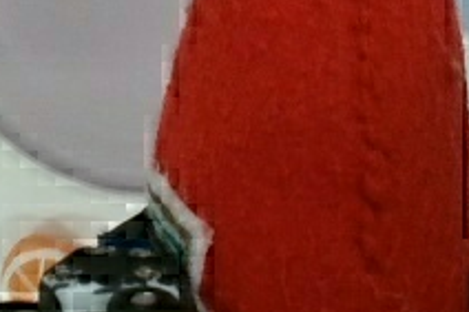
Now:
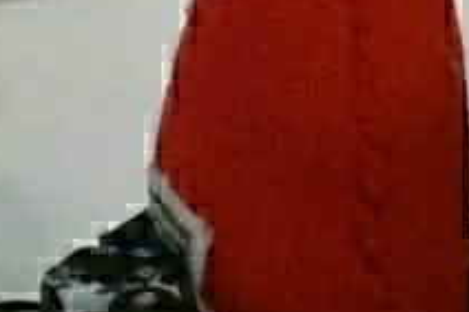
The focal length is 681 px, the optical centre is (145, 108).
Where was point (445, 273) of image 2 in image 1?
on the gripper
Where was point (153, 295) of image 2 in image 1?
on the gripper
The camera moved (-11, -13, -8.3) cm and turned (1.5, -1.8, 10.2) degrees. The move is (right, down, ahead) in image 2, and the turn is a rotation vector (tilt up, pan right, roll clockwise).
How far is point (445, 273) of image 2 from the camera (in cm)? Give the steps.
Same point in image 1: it moves with the camera, so can't triangulate
Estimated depth ≈ 11.6 cm
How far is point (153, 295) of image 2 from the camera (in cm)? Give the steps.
Same point in image 1: it moves with the camera, so can't triangulate
Estimated depth ≈ 10.9 cm
